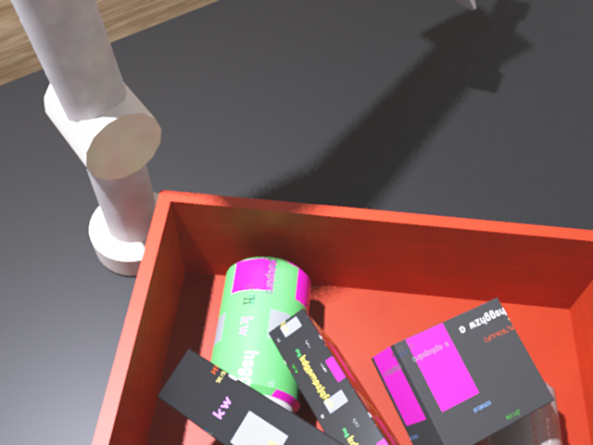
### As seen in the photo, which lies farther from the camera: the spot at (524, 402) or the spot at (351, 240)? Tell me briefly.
Looks like the spot at (351, 240).

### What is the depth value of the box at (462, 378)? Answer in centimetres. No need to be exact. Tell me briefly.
Roughly 47 centimeters.

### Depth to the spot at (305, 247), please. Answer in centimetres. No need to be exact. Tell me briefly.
Depth: 60 centimeters.

